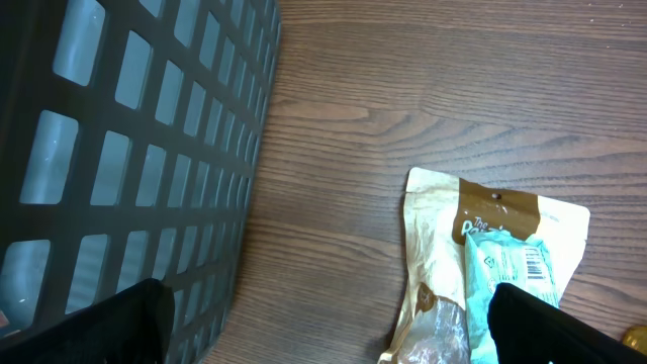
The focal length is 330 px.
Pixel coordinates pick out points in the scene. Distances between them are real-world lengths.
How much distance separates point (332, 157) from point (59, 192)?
24.1 centimetres

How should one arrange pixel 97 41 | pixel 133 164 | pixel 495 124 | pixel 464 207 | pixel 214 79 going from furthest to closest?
pixel 495 124 → pixel 464 207 → pixel 214 79 → pixel 133 164 → pixel 97 41

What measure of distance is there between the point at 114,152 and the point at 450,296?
23.9 cm

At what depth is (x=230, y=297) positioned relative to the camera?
300 mm

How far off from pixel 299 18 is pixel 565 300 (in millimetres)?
360

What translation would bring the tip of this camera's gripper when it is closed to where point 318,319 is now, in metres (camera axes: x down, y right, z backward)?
(0.093, -0.004, -0.210)

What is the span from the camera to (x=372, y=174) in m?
0.310

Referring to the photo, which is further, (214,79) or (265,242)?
(265,242)

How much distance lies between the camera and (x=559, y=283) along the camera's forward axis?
0.274m

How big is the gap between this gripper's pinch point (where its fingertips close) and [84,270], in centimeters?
7.8

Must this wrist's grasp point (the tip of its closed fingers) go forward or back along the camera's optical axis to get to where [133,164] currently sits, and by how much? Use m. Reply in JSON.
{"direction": "forward", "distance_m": 0.027}

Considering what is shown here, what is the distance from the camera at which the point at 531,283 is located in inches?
9.73

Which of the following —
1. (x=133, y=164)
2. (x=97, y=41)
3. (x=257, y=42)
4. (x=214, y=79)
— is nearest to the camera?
(x=97, y=41)

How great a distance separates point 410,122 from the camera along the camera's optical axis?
31.0 centimetres

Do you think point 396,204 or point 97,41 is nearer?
point 97,41

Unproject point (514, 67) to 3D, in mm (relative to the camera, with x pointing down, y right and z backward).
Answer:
(-107, 175, -301)

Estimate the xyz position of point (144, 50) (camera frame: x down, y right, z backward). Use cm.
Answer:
(-4.7, -6.4, -11.6)

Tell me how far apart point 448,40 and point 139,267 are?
0.314m

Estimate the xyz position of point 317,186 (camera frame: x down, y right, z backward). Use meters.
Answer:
(0.003, -0.007, -0.317)

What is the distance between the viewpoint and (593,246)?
0.909 feet

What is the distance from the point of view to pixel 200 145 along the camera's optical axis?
17.3cm

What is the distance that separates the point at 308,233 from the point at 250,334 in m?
0.112

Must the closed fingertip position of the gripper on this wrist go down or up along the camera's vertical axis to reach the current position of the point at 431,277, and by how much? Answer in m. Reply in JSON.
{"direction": "down", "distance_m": 0.040}

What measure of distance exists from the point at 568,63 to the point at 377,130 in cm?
18.2

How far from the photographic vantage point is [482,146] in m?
0.298

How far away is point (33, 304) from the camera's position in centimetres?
9.1

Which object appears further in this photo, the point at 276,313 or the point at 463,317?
the point at 276,313
